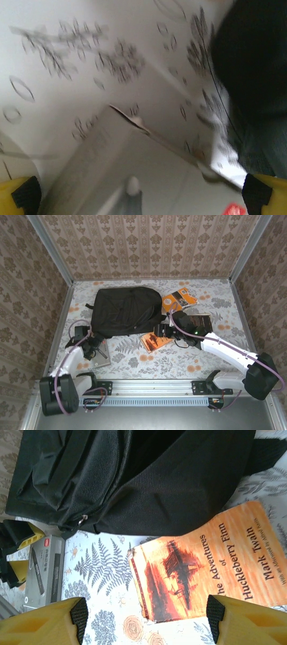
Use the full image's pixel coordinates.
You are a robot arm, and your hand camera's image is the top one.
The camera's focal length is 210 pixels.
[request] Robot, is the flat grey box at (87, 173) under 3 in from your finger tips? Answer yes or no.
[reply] Yes.
